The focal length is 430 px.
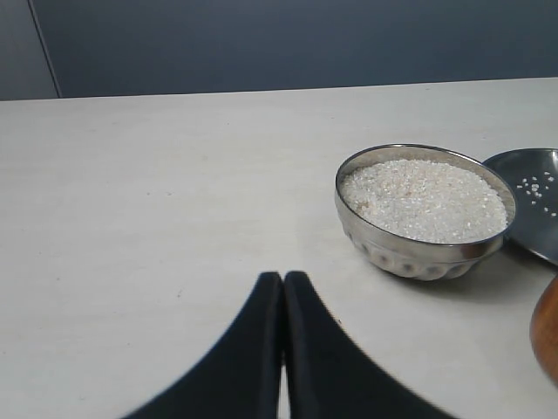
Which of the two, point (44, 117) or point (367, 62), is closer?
point (44, 117)

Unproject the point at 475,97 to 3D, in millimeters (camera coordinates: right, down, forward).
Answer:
(285, -133, 623)

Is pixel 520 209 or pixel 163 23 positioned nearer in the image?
pixel 520 209

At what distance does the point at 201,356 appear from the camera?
0.283 meters

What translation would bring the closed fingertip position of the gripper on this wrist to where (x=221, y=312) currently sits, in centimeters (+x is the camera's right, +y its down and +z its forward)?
(-4.2, 5.7, 19.2)

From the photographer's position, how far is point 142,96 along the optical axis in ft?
2.033

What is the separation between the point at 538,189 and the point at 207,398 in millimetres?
458

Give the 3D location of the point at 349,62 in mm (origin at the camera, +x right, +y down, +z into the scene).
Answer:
(138, -246, 832)

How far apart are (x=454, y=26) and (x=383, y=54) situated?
0.140m

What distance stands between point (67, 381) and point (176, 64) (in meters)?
0.659

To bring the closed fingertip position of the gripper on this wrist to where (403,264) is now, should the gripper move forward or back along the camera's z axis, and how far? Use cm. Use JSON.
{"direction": "forward", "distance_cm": 17.8}

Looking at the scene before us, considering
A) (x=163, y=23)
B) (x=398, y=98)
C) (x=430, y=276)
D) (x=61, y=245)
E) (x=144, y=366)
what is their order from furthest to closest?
(x=163, y=23) > (x=398, y=98) > (x=61, y=245) > (x=430, y=276) > (x=144, y=366)

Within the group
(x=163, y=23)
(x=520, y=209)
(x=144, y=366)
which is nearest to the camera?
(x=144, y=366)

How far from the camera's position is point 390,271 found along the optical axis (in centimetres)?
31.4

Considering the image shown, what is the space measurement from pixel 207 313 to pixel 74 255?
0.434 feet

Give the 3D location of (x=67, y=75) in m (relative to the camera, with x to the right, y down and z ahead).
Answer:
(-0.404, -0.220, 0.834)

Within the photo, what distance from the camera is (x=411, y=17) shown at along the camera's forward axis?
80.4cm

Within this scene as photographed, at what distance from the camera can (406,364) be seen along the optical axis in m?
0.279

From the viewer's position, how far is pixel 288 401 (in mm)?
102

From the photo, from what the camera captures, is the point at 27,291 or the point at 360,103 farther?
the point at 360,103

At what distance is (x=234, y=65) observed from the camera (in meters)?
0.824

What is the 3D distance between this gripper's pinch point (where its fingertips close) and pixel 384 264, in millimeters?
205

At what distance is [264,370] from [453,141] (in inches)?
19.81

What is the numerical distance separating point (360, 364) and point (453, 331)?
26.1cm

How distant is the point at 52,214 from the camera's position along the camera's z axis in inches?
15.86

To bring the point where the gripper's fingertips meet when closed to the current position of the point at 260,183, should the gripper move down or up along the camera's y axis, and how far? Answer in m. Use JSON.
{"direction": "up", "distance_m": 0.038}

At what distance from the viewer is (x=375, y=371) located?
0.231ft
